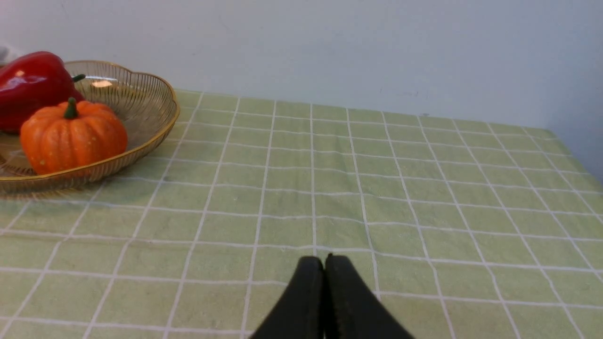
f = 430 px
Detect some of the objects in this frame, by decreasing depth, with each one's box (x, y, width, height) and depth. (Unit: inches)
gold wire basket: [0, 61, 180, 134]; 19.1 in
red bell pepper: [0, 51, 85, 83]; 16.1 in
orange pumpkin: [20, 97, 108, 78]; 14.1 in

